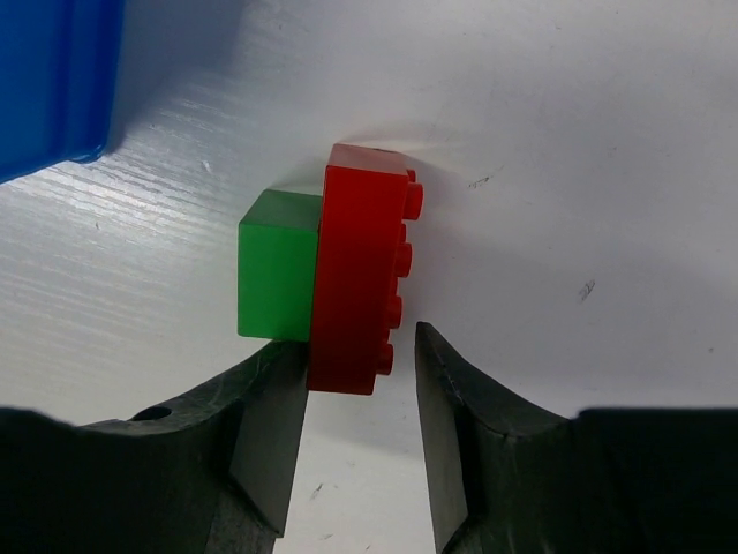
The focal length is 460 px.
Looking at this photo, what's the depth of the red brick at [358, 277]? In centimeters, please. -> 11.3 centimeters
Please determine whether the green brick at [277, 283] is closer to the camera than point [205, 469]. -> nope
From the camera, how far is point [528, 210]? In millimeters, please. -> 141 millimeters
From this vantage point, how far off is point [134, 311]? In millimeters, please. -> 151 millimeters
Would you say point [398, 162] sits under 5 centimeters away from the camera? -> nope
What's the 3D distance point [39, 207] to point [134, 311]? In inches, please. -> 1.6 inches
